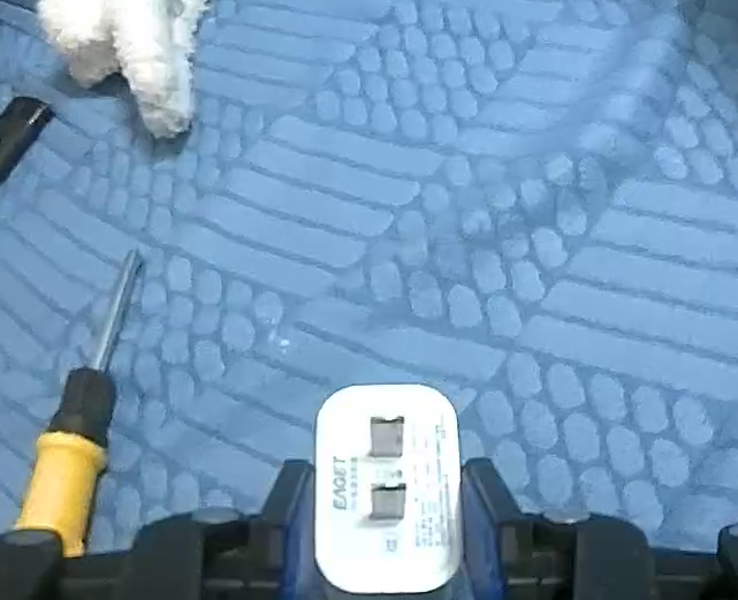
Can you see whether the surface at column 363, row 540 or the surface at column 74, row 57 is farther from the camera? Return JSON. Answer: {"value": "surface at column 74, row 57"}
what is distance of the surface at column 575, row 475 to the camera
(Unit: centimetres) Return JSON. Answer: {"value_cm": 20.2}
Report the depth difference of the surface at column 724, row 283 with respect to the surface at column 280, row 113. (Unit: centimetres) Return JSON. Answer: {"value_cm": -7.4}
